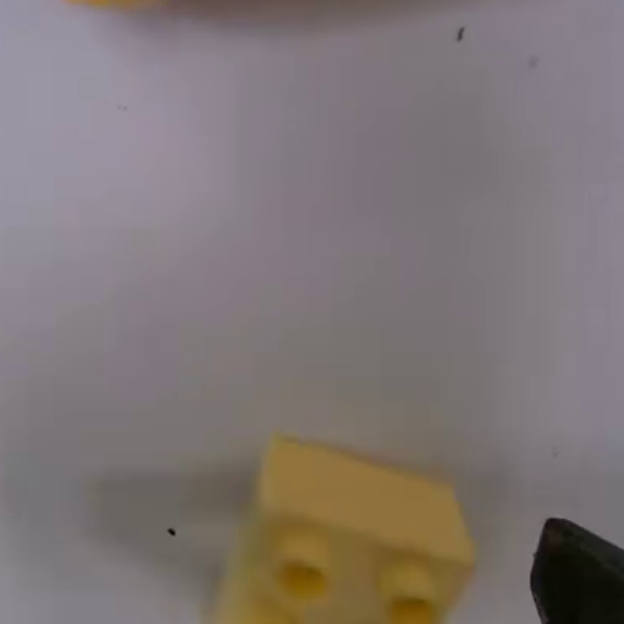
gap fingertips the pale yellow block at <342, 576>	0.7 in
